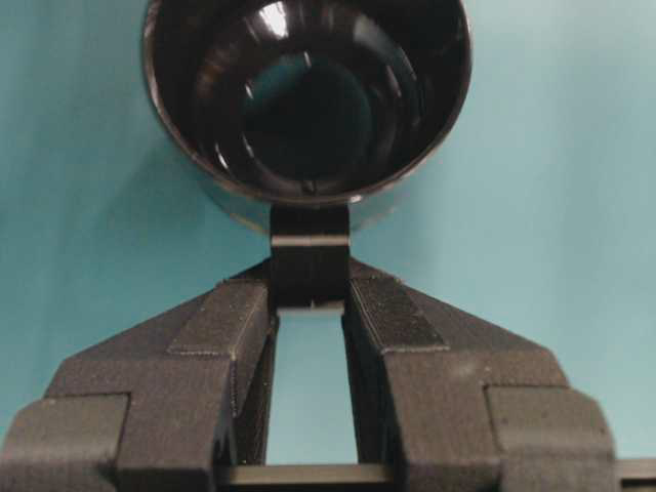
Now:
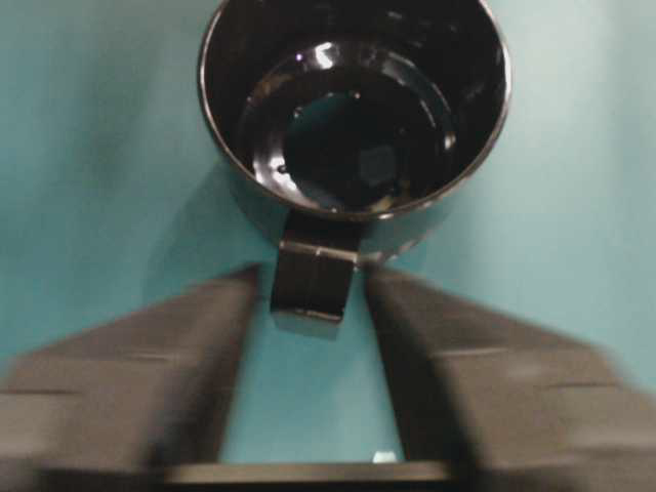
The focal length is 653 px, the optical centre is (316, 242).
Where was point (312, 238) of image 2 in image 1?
moved
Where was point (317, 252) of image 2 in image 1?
moved
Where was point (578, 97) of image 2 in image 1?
out of view
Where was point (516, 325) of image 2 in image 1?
on the gripper
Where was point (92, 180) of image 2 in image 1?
out of view
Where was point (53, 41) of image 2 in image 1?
out of view
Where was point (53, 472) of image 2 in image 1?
on the gripper
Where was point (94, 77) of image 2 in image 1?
out of view
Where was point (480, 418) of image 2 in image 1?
on the gripper
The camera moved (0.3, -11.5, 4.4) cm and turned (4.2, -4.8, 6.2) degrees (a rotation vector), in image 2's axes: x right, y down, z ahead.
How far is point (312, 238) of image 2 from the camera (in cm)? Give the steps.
Same point in image 1: it moved, so can't triangulate
Estimated depth ≈ 13.4 cm
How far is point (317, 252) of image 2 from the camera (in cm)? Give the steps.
Same point in image 1: it moved, so can't triangulate
Estimated depth ≈ 13.2 cm
